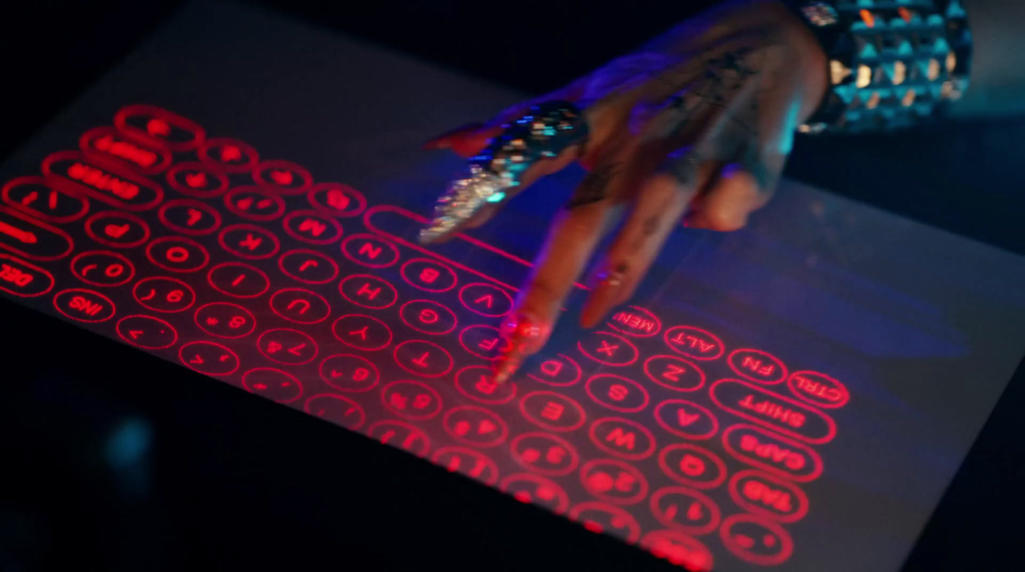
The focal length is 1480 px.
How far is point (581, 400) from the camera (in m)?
0.418
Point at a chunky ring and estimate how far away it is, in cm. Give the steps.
Pixel: (507, 163)
Edges: (420, 235), (574, 106)
Size in the image = √((574 − 420)² + (235 − 106)²) = 201 px
True size ≈ 6.0 cm
Distance = focal length × true size ÷ size in the image = 1480 × 6.0 ÷ 201 = 44.2 cm
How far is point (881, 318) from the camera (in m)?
0.448
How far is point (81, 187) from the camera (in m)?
0.454
